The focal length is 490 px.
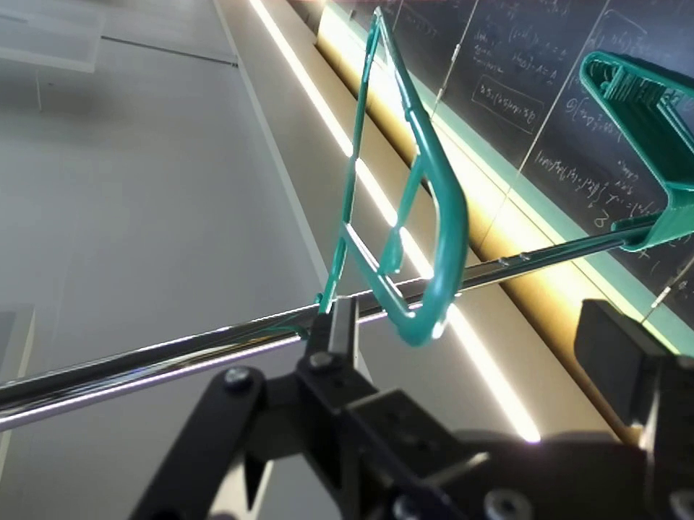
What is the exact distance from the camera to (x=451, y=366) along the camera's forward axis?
2.184m

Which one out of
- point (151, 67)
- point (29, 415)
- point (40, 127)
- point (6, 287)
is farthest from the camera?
point (151, 67)

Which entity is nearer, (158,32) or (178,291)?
(178,291)

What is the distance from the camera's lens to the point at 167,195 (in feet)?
9.226

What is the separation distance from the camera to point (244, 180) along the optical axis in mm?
3171

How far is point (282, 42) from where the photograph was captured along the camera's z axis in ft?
18.062

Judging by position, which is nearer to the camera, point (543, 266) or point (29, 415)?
point (29, 415)

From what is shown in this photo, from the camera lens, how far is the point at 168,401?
181.9 centimetres

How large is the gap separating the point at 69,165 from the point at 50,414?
9.442 feet

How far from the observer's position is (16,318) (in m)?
1.332

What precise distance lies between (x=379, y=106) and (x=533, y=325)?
2577mm

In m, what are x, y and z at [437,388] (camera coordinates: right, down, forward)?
(0.380, 0.542, 2.063)

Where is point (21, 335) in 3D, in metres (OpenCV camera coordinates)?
(-0.827, 0.193, 1.301)

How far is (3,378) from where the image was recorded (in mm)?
1195

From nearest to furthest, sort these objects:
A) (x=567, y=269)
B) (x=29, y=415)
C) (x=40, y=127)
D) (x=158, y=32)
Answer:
(x=29, y=415)
(x=567, y=269)
(x=40, y=127)
(x=158, y=32)

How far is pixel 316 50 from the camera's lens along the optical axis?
5.799 metres

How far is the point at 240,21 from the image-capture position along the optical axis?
590.2 centimetres

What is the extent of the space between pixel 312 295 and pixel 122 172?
1.349 meters

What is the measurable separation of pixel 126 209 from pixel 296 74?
2.845 metres

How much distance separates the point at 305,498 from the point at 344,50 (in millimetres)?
4666

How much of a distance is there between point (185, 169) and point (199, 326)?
51.37 inches

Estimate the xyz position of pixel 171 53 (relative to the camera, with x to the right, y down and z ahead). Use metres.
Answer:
(-1.575, -1.864, 4.543)
